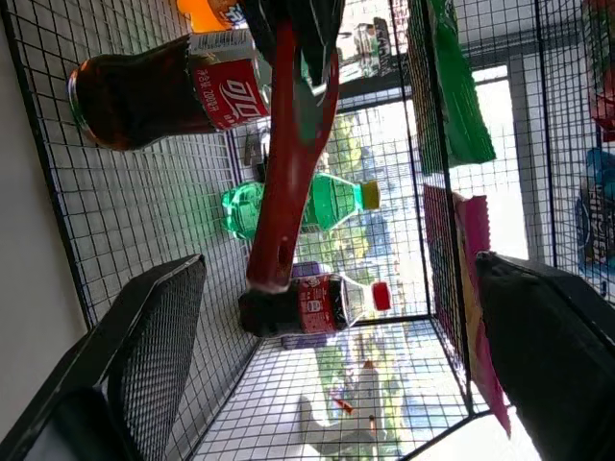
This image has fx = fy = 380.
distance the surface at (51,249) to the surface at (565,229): 47 centimetres.
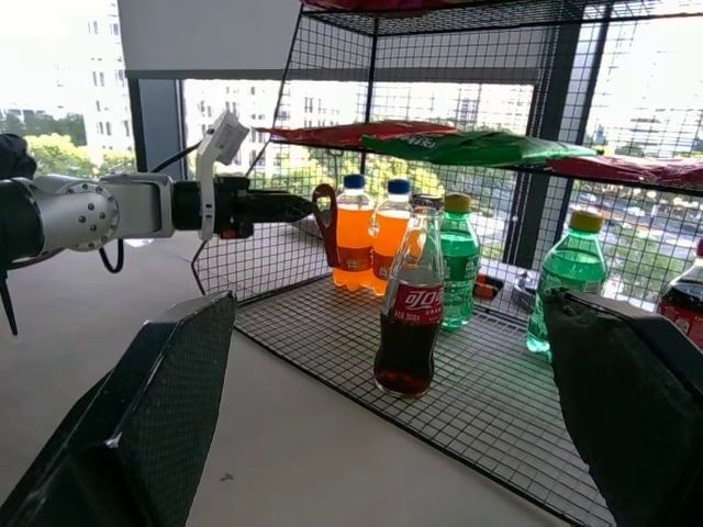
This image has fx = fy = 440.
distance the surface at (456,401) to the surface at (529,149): 23 centimetres.
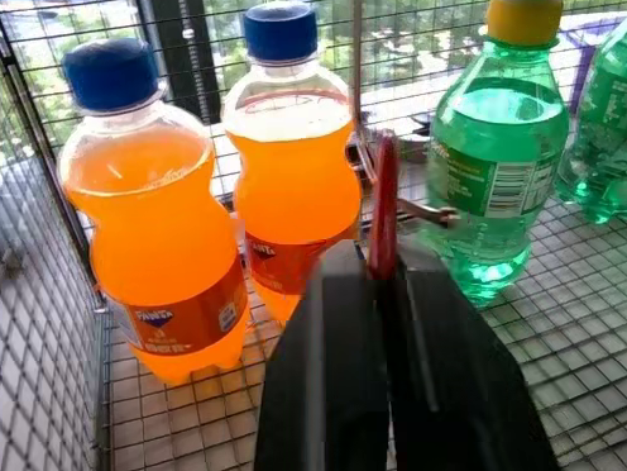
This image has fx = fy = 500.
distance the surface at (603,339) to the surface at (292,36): 22 centimetres.
